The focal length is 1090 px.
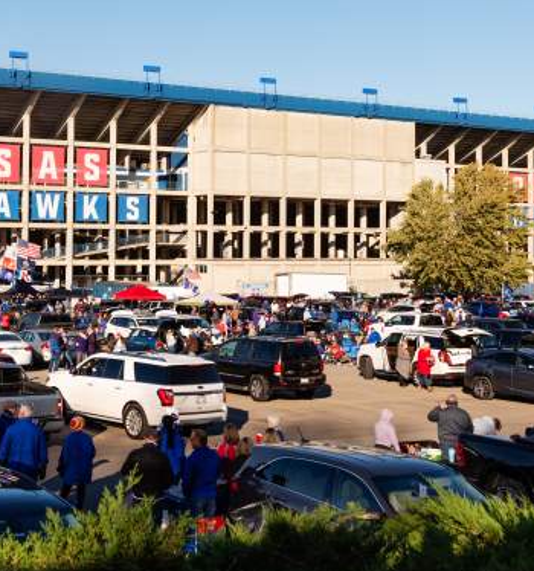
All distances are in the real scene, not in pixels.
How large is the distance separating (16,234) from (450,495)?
72743 mm

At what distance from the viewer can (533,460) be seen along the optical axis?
1517 cm

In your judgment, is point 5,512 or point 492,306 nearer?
point 5,512

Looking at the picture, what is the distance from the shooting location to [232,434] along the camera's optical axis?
14386mm

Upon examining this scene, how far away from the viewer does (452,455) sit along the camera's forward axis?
1590cm

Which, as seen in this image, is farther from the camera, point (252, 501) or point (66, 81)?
point (66, 81)

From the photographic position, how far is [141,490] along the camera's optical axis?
13.5 metres

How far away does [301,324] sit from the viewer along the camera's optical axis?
4136 cm

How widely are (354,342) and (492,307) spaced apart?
62.6 feet

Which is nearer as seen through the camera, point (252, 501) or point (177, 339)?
point (252, 501)

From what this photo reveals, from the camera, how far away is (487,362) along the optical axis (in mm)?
30116

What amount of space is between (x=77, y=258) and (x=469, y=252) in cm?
2811

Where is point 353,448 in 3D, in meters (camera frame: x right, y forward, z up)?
(0.96, 12.64, -1.83)

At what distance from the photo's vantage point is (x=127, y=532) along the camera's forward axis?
6.31m

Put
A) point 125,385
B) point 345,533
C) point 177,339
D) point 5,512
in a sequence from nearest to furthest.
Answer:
point 345,533, point 5,512, point 125,385, point 177,339

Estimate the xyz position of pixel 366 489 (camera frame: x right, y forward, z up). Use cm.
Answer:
(98, 1117, -201)

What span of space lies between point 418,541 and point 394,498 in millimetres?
3990

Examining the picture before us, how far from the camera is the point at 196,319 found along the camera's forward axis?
42.2 m

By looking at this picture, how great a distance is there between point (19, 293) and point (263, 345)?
90.5 feet

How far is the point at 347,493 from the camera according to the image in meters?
11.4

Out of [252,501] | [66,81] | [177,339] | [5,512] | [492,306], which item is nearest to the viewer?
[5,512]

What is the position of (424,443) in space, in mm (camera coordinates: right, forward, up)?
(2512, 17981, -2510)

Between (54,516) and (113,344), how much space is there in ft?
101
